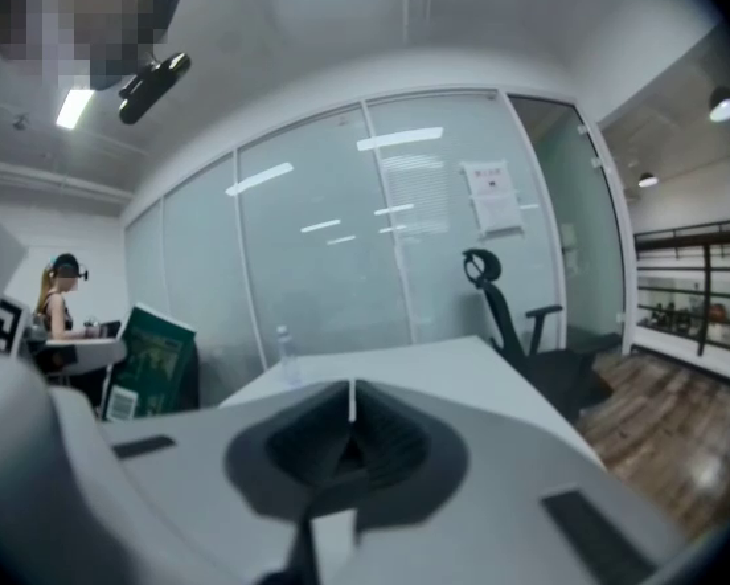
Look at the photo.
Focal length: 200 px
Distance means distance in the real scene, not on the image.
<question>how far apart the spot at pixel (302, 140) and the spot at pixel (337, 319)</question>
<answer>130.8 cm.</answer>
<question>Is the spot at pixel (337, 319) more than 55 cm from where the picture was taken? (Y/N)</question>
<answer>Y.</answer>
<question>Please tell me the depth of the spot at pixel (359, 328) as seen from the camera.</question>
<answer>123.8 cm.</answer>
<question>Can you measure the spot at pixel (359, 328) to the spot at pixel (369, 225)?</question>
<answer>64.4 cm.</answer>
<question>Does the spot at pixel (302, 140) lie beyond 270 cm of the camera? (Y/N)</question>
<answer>N.</answer>
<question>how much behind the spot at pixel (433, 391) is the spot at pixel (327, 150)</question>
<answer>62.4 cm.</answer>
